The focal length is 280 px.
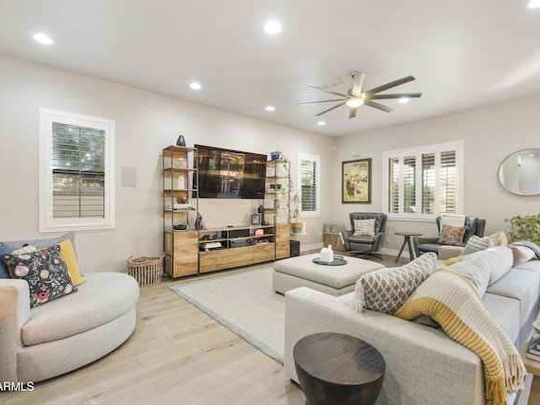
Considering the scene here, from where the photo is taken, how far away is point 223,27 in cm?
279

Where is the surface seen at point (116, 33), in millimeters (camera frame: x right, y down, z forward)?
(-1604, -1769, 2878)

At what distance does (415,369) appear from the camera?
1239 mm

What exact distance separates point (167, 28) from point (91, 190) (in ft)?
8.08

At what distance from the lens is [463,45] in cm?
306

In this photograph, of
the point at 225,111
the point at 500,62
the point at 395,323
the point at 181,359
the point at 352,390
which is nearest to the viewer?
the point at 352,390

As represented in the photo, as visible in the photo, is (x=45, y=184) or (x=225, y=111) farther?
(x=225, y=111)

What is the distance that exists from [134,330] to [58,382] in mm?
740

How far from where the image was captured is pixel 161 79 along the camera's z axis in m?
4.00

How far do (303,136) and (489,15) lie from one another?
445 centimetres

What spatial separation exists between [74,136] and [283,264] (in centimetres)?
336

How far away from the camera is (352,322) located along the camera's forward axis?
4.93ft

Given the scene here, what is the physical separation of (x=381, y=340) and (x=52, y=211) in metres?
4.14

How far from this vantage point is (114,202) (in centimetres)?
409

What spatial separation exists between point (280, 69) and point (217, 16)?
47.2 inches

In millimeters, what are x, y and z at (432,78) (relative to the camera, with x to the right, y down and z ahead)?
(2281, -1742, 3868)

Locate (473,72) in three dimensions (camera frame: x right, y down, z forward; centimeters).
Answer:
(273, -174, 370)

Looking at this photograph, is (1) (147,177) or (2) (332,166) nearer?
(1) (147,177)

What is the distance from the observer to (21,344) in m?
1.82

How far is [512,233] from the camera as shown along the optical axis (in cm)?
467

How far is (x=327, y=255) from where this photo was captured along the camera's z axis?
3582 mm

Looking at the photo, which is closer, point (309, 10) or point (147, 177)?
point (309, 10)

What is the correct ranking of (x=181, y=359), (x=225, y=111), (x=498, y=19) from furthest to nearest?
(x=225, y=111)
(x=498, y=19)
(x=181, y=359)
